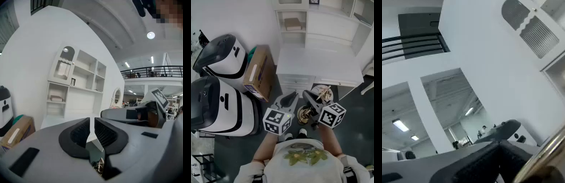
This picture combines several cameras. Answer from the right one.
In this image, the depth of point (443, 38) is roughly 8.5 feet.
Point (509, 63) sits 4.0 feet from the camera.
The distance from the camera to point (530, 88) is 3.5 feet.
Of the two, point (479, 12) and point (462, 121), the one nearest the camera is point (479, 12).
The direct distance between point (530, 88) and point (479, 123) works out to 15.6 feet.
